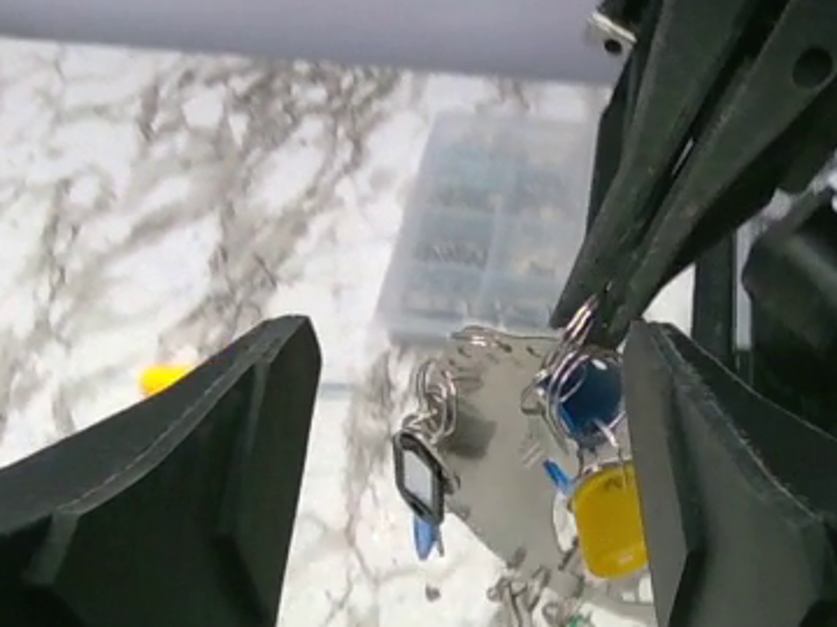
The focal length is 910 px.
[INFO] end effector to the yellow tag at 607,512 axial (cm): 1.0
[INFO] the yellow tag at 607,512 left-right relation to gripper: right
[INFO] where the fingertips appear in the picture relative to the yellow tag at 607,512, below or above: above
